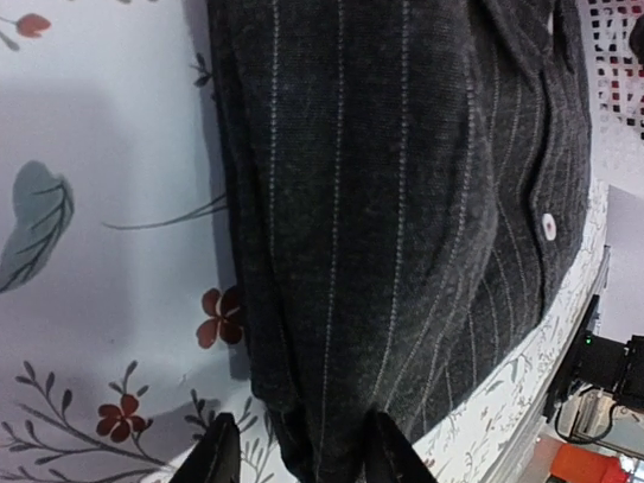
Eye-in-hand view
How far back from the lens is the point at (48, 62)? I need it in centimeters. No need to be exact. Answer: Maybe 6cm.
the depth at the shirt @ (401, 183)? I need it in centimeters. No need to be exact. (Use "none" if it's out of view.) Answer: Its depth is about 7cm.
So how far away from us is the point at (252, 462) in this picture? I need it in centimeters. No need to be exact. Answer: The depth is 11cm.
